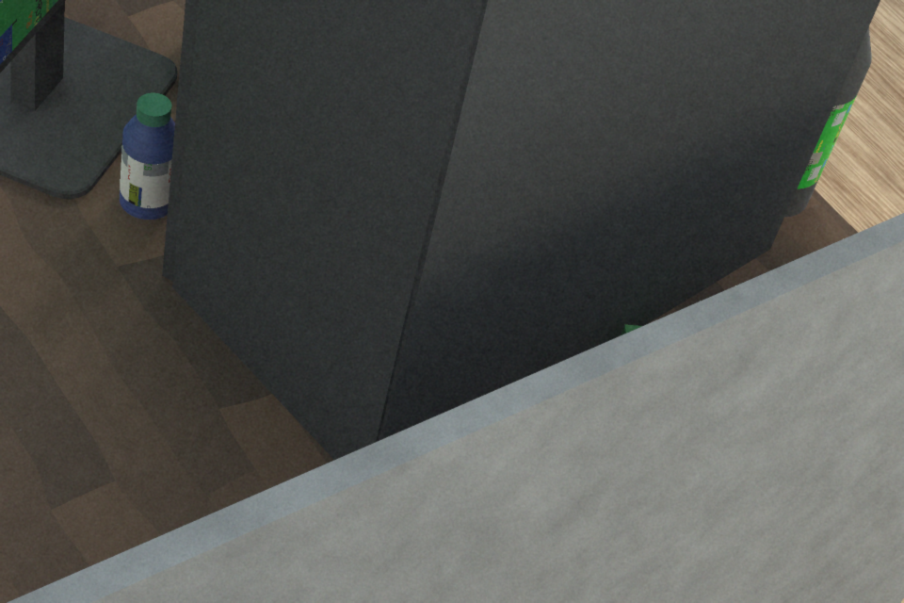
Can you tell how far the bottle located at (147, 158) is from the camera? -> about 1.6 m
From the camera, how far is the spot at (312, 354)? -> about 1.5 m
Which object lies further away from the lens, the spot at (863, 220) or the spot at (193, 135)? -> the spot at (863, 220)
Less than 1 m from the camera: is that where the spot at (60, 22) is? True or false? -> false
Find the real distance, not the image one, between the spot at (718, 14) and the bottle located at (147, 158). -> about 0.5 m
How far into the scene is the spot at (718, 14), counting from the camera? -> about 1.3 m
